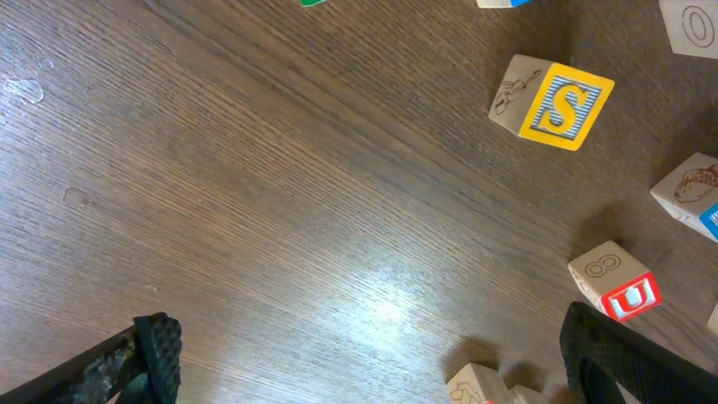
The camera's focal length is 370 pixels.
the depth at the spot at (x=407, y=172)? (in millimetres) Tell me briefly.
Approximately 186 mm.

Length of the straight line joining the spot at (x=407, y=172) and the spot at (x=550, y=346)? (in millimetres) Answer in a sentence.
It's about 182 mm.

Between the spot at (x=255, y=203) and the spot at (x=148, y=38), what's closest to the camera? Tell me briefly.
Looks like the spot at (x=148, y=38).

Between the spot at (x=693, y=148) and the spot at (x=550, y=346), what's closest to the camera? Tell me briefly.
The spot at (x=693, y=148), by the look of it.

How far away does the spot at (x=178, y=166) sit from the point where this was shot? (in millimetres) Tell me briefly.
Approximately 173 mm.

